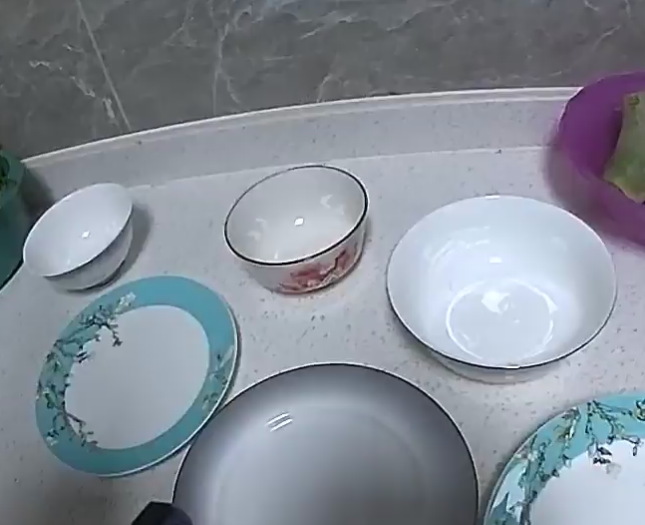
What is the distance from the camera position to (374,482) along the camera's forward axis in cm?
38.0

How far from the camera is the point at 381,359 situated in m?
0.454

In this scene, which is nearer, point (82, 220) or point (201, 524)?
point (201, 524)

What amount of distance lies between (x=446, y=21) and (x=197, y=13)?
0.231 metres

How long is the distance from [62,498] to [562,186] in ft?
1.724

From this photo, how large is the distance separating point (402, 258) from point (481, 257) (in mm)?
71

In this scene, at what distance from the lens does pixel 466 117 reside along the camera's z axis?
0.585 m

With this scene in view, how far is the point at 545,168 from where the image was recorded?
57.7 cm

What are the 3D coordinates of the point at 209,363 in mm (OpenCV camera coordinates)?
(-92, 79, 482)

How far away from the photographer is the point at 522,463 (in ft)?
1.125

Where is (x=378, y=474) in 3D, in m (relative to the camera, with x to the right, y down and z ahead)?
(0.034, 0.139, 0.384)

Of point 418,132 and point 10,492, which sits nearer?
point 10,492

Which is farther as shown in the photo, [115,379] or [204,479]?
[115,379]

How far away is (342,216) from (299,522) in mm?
273

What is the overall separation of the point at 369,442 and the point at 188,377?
0.164 metres

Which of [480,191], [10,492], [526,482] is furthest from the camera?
[480,191]

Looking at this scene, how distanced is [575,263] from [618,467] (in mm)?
166

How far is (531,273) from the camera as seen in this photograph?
473mm

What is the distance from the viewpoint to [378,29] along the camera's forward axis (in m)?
0.540

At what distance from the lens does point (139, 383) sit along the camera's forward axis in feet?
1.611

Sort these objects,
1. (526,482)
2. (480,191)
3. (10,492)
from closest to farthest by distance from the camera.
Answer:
1. (526,482)
2. (10,492)
3. (480,191)

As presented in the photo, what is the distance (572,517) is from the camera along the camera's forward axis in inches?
13.09

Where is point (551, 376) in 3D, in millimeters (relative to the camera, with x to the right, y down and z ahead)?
(163, 81, 408)
